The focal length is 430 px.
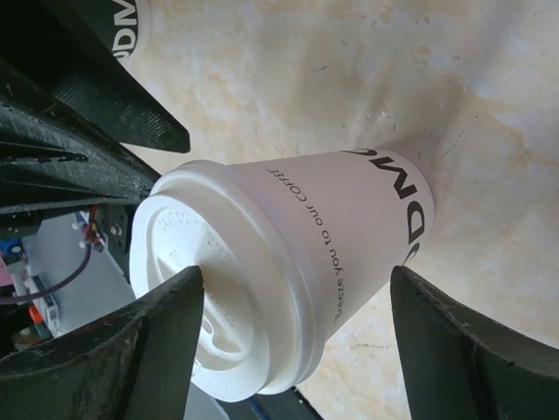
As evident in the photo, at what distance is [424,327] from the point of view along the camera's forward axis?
0.348 feet

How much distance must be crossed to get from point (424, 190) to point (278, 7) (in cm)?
13.6

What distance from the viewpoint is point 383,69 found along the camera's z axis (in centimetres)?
20.8

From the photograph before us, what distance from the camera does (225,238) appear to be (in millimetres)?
127

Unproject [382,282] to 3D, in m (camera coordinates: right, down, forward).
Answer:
(0.042, 0.030, 0.171)

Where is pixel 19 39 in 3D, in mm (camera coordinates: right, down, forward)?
(-104, -68, 177)

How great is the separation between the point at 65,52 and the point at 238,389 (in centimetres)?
14.8

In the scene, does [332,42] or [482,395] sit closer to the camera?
[482,395]

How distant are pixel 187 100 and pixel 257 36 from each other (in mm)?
98

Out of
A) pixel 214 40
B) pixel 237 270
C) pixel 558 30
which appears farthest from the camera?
pixel 214 40

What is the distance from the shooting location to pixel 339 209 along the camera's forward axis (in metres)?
0.149

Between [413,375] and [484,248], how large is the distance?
3.96 inches

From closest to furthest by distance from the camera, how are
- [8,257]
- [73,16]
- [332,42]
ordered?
[73,16], [332,42], [8,257]

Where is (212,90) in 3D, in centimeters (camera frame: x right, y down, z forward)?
(-4.8, -8.7, 31.3)

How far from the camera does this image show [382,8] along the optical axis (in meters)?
0.200

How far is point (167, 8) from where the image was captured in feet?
1.069

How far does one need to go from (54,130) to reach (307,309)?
10.7cm

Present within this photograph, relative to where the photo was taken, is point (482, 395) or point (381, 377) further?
point (381, 377)

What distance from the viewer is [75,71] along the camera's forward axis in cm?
18.4

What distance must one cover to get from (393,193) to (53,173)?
0.451 feet

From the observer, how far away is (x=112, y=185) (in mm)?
175

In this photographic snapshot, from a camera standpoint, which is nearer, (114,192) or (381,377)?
(114,192)

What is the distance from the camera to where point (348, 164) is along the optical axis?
0.177 m
